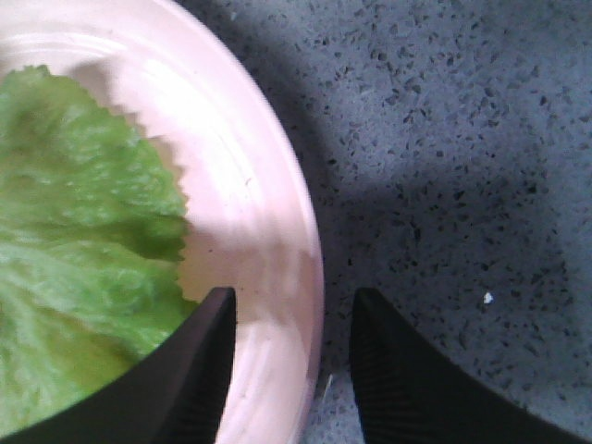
Give the depth of the point at (252, 354) relative to the camera. In cm, please. Answer: The range from the camera to the point at (252, 354) is 14 centimeters.
Give the depth of the point at (461, 377) relative to the camera. In cm, please. Answer: The range from the camera to the point at (461, 377) is 8 centimeters.
Give the depth of the point at (248, 140) relative to the camera. In cm, please. Answer: The range from the camera to the point at (248, 140) is 14 centimeters.
Give the depth of the point at (219, 400) relative to the camera. In cm, please. Answer: The range from the camera to the point at (219, 400) is 10 centimeters.
